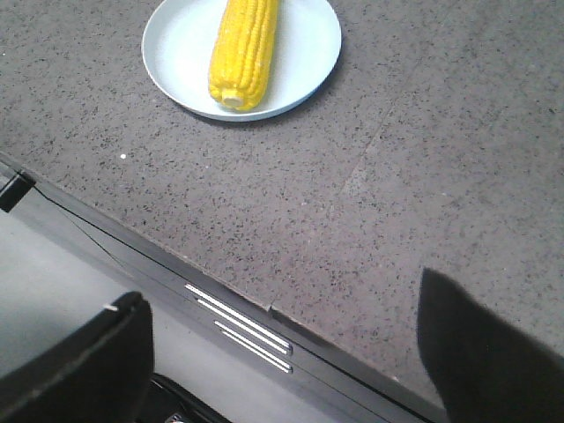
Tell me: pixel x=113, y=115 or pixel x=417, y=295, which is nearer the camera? Pixel x=417, y=295.
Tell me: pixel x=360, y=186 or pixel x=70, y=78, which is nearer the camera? Pixel x=360, y=186.
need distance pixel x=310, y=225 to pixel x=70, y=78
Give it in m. Approx. 0.269 metres.
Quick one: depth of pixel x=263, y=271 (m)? Approx. 0.323 metres.
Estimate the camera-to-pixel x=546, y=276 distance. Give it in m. Approx. 0.316 metres.
